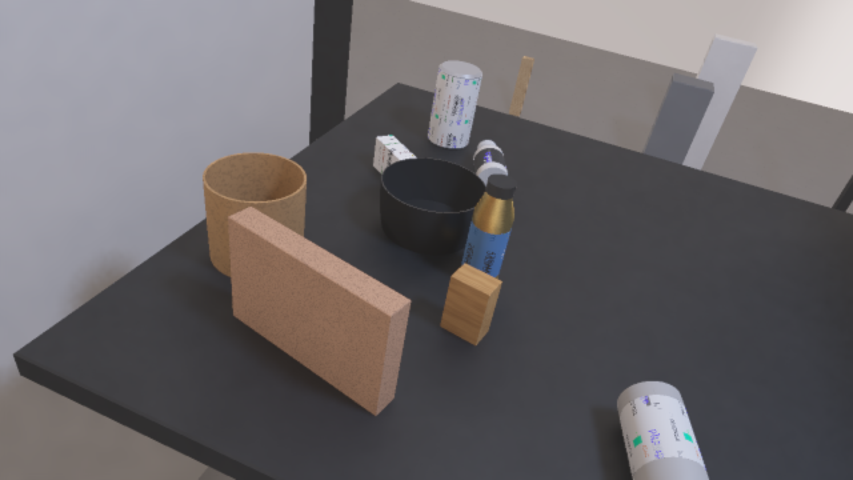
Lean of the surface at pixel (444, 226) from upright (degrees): 3°
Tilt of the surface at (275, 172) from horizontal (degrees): 89°
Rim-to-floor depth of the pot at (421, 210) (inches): 2.3 inches
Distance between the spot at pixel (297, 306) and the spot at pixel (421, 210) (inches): 8.1 inches
